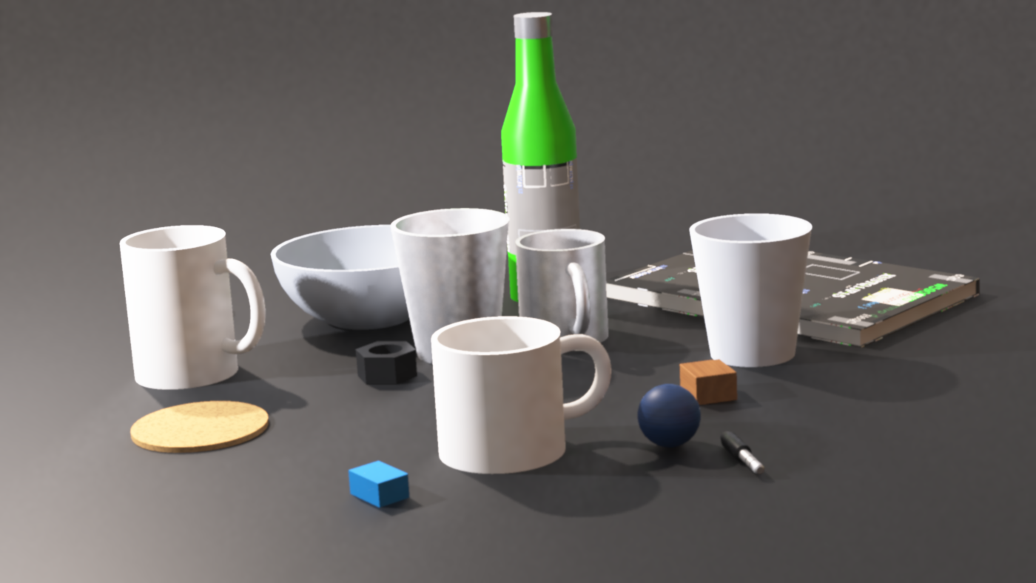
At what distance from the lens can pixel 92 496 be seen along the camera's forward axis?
112.7 cm

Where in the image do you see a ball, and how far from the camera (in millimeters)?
(669, 415), 1136 millimeters

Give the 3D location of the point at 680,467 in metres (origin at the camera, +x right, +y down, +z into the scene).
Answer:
(0.099, 0.108, 1.122)

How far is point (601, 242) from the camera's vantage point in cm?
136.9

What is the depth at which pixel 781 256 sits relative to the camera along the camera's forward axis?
127.7 centimetres

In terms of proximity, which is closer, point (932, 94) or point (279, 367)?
point (279, 367)

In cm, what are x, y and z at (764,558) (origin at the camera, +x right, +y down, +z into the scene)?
(13.2, 14.3, 98.5)

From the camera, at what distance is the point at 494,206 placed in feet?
6.087

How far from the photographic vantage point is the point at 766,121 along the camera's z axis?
7.313 ft

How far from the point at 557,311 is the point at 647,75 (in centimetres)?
131.2

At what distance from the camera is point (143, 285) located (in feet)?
4.300

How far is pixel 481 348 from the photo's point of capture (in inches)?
46.70

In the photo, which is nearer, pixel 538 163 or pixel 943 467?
pixel 943 467

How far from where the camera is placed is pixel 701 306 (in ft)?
4.705

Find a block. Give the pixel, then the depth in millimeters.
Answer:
(379, 484), 1082 millimeters

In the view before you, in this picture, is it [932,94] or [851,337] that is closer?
[851,337]

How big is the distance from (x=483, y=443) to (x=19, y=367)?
453mm

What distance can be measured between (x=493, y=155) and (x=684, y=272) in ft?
2.090

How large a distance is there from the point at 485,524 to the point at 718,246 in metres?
0.322
